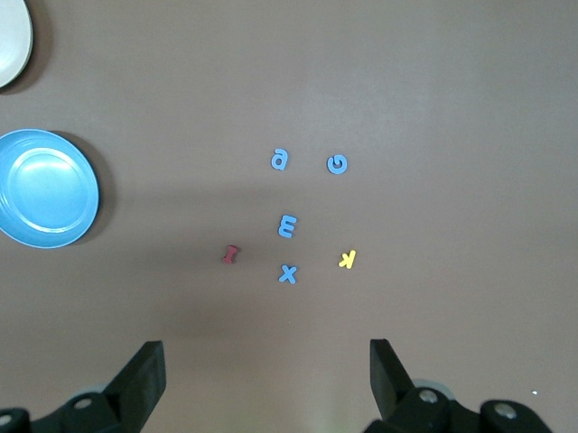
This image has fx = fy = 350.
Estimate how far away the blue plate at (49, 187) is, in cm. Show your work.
Real span: about 19.4 cm
Edges: (49, 132), (49, 247)
Span in the image = 247 - 132 = 115 px
Distance = focal length * real span / span in the image = 350 * 19.4 / 115 = 59.0 cm
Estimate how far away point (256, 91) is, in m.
0.56
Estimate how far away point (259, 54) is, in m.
0.55
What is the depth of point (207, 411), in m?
0.68
